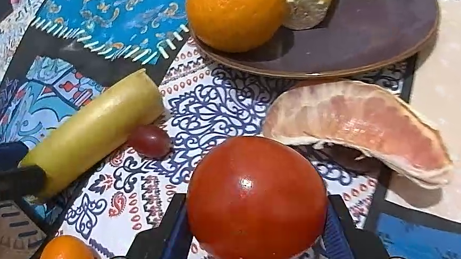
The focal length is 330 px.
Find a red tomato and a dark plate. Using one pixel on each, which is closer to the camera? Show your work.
Red tomato: at (257, 199), depth ≈ 9.4 cm
Dark plate: at (369, 32), depth ≈ 21.8 cm
Compare the depths: 9.4 < 21.8
Closer to the camera: red tomato
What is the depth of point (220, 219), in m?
0.10
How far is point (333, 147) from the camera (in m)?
0.18
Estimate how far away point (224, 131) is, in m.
0.20
